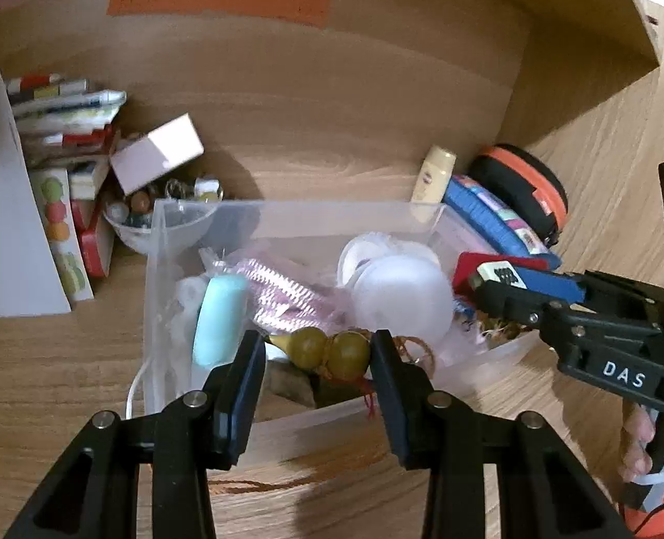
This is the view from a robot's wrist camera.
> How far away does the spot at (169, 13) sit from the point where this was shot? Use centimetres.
18
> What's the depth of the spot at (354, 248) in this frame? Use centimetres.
24
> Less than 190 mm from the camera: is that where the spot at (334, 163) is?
No.
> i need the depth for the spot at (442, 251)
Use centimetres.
30
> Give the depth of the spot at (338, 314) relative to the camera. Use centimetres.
16
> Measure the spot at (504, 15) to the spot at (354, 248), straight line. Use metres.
0.40
